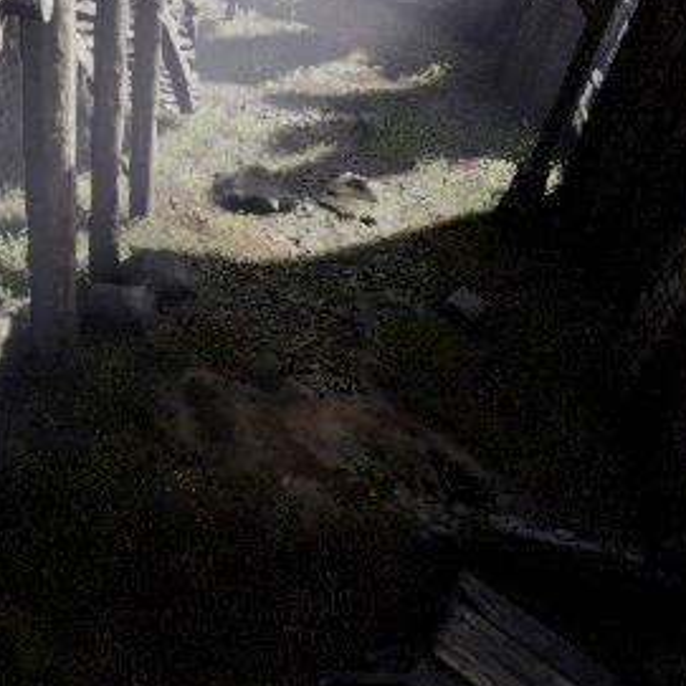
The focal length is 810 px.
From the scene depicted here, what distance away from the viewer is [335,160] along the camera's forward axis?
1872 centimetres

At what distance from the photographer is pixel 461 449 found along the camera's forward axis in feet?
39.2

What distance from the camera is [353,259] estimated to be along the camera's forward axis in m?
15.3

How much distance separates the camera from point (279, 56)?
23332 millimetres

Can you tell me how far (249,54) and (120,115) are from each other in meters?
11.6

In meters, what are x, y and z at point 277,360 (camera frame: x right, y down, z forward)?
(-1.08, 0.31, 12.34)

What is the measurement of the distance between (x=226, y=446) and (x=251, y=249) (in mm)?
5486

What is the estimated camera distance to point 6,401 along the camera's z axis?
9.97 m

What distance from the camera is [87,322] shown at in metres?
11.7

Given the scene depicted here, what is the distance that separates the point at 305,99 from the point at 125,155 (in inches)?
243

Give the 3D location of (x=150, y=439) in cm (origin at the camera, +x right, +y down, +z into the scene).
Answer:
(-251, 125, 1004)

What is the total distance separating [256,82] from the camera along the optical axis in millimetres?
21273

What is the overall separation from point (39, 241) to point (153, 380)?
2554mm

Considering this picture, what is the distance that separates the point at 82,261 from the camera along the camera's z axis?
42.5 feet

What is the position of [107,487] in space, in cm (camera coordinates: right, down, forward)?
(-269, 164, 871)

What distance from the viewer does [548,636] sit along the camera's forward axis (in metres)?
8.50

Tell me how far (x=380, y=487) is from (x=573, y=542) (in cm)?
227
